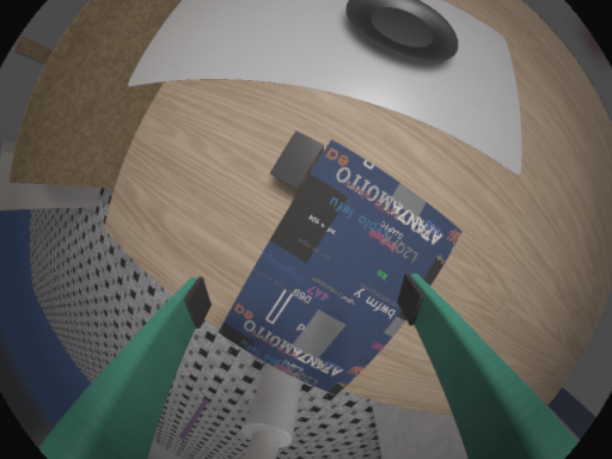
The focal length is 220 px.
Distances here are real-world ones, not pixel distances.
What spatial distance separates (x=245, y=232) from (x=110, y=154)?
49.0cm

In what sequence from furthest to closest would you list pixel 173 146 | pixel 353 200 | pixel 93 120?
pixel 93 120, pixel 173 146, pixel 353 200

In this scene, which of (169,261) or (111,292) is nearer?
(169,261)

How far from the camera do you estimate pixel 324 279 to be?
0.657 feet

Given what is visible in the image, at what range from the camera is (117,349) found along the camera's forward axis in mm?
1348

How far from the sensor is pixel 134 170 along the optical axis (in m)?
0.245

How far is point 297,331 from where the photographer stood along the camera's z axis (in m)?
0.207

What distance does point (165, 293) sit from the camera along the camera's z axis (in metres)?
1.205

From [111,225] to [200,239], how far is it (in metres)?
0.197

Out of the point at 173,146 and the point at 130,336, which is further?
the point at 130,336

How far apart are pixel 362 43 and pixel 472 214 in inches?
10.37

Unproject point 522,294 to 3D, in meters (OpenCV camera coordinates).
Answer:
(0.349, 0.105, 0.208)

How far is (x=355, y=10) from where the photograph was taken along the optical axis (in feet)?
0.608

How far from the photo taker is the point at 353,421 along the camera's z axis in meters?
1.173

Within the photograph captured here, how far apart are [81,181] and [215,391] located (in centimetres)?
168.4

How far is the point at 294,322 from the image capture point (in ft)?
0.677

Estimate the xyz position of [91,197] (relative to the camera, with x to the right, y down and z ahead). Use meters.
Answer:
(-1.785, -0.263, 1.138)
